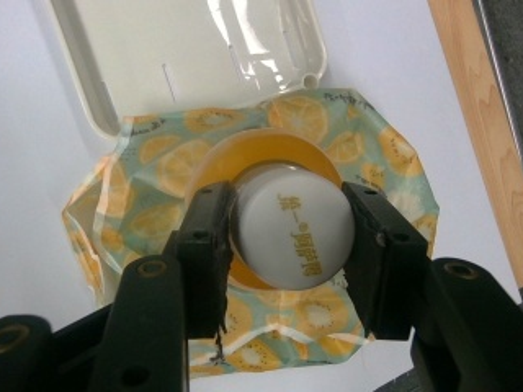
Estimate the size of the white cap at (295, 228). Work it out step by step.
Real size ~ 3.1 cm
Endpoints: (233, 218), (352, 238)
Size in pixels = sqrt((352 - 233)**2 + (238 - 218)**2) = 121 px
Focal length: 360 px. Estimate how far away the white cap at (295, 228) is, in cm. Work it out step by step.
Distance from the camera = focal length * real size / size in pixels = 360 * 3.1 / 121 = 9.2 cm
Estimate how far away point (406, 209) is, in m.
0.281
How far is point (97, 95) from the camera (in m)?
0.303
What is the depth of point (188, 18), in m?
0.315
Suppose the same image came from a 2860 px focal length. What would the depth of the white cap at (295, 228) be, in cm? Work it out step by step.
Distance from the camera = focal length * real size / size in pixels = 2860 * 3.1 / 121 = 73.3 cm
